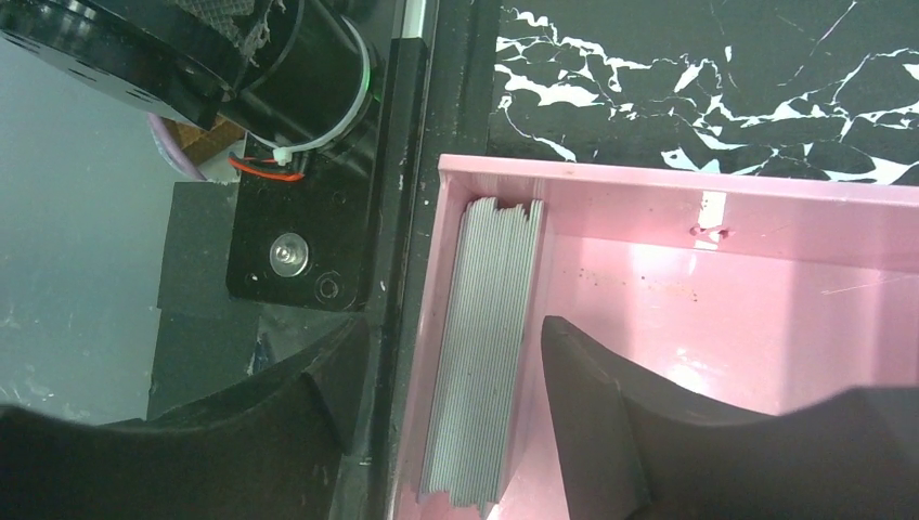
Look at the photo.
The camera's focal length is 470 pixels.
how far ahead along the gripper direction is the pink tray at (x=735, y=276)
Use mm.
19 mm.

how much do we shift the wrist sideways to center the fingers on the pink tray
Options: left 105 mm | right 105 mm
right 105 mm

